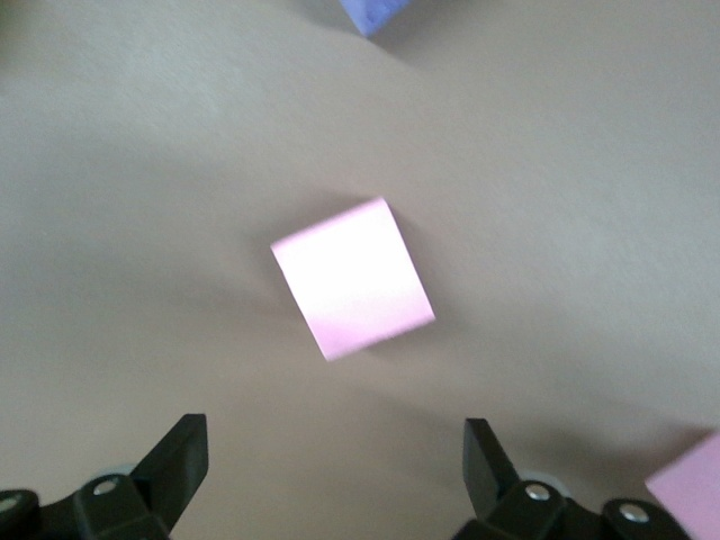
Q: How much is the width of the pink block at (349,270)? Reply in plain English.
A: Probably around 57 mm.
